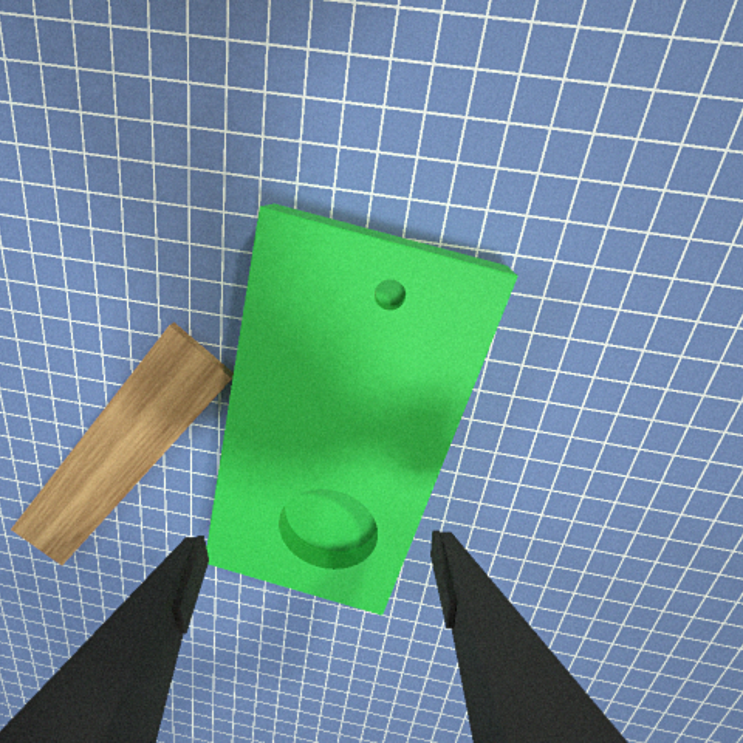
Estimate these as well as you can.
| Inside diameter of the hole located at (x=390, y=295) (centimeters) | 1.0 centimeters |
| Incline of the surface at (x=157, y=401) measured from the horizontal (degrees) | 0 degrees |
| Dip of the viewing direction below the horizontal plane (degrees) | 67 degrees |
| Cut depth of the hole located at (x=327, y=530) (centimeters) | 1.1 centimeters |
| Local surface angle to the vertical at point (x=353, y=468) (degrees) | 90 degrees |
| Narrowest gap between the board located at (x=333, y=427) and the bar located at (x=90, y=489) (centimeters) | 0.4 centimeters |
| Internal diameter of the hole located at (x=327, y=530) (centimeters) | 4.2 centimeters |
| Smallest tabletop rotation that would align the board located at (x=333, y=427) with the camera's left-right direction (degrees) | 75 degrees |
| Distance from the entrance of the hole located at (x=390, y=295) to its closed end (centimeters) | 0.6 centimeters |
